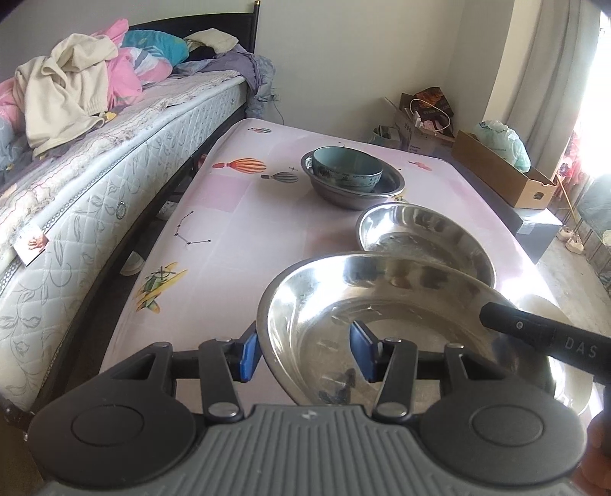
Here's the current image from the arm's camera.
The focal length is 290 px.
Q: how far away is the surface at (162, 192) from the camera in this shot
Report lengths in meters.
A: 0.771 meters
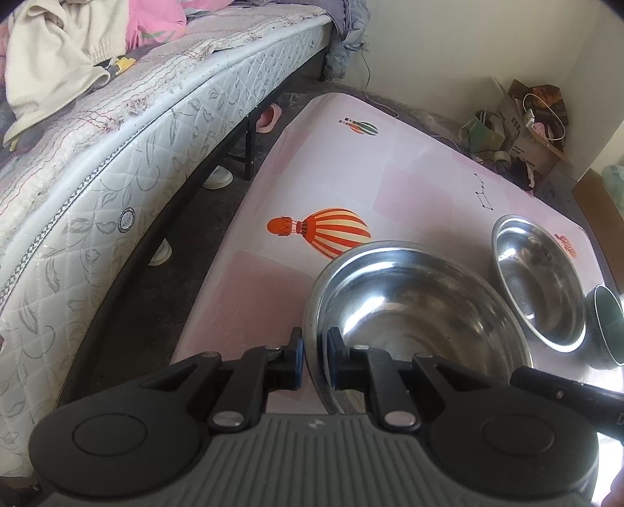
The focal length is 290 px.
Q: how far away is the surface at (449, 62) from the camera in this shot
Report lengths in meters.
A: 1.173 meters
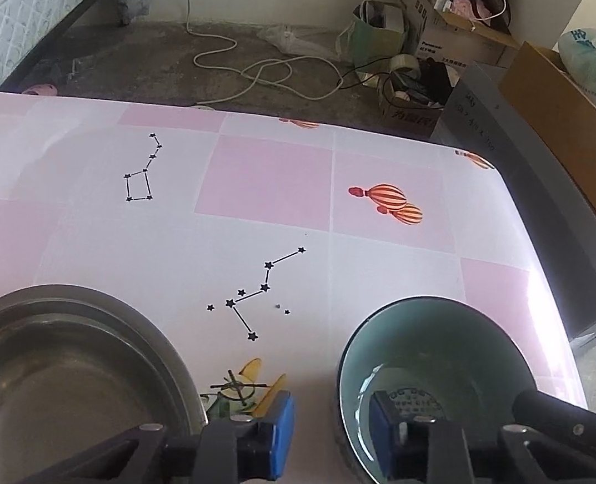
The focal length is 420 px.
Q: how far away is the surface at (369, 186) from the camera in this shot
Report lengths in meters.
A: 0.337 meters
